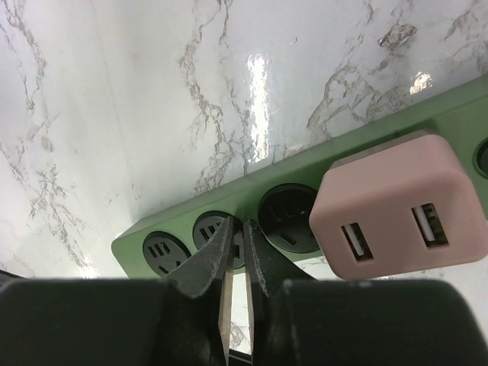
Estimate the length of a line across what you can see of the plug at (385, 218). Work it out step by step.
Actual size ~ 4.2 cm
Opposite edges: (319, 243), (472, 186)
Size in pixels = sqrt((472 - 319)**2 + (243 - 186)**2) = 163 px
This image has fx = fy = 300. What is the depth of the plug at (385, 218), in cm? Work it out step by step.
Distance from the camera = focal length * actual size / size in pixels = 300 * 4.2 / 163 = 7.7 cm
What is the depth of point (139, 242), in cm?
19.1
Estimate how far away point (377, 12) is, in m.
0.121
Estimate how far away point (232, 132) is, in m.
0.167
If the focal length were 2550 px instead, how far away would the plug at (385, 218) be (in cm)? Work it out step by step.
Distance from the camera = focal length * actual size / size in pixels = 2550 * 4.2 / 163 = 65.7 cm
